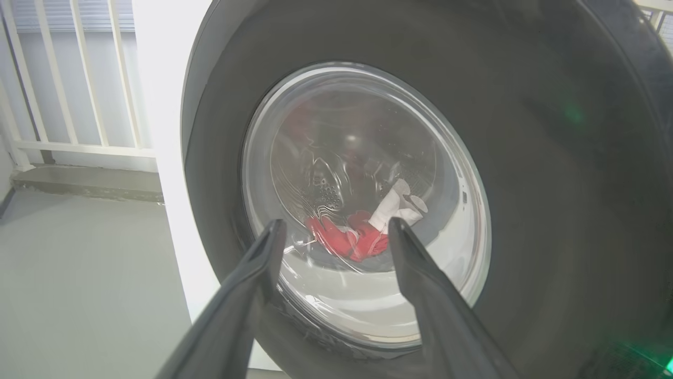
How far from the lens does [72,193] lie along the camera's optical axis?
1276 millimetres

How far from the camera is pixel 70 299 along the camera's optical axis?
0.72m

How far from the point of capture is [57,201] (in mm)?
1220

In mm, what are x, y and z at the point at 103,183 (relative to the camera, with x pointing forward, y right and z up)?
(1252, -1199, 100)

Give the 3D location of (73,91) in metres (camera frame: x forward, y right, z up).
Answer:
(1.115, -1.241, 0.527)

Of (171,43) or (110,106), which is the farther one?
(110,106)

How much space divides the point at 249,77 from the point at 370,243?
32.3cm

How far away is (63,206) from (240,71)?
154.1cm

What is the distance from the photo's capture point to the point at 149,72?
1.075ft

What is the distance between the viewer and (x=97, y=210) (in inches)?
46.55

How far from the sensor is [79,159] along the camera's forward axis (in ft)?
4.35

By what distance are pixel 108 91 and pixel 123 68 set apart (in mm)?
152

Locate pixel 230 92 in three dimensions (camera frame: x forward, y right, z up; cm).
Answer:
(31.2, -13.4, 13.8)

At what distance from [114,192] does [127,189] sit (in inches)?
3.23

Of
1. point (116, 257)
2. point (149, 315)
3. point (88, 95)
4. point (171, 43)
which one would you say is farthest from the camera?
point (88, 95)

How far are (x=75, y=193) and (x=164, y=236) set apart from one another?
2.451 ft

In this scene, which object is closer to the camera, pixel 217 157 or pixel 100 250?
pixel 217 157

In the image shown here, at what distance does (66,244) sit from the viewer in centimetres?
93.4

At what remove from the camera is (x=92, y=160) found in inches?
52.35

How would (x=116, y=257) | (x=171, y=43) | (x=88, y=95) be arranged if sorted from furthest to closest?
1. (x=88, y=95)
2. (x=116, y=257)
3. (x=171, y=43)

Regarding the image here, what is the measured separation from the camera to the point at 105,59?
1.06m

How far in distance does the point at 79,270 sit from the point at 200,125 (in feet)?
3.04

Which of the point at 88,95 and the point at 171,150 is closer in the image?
the point at 171,150
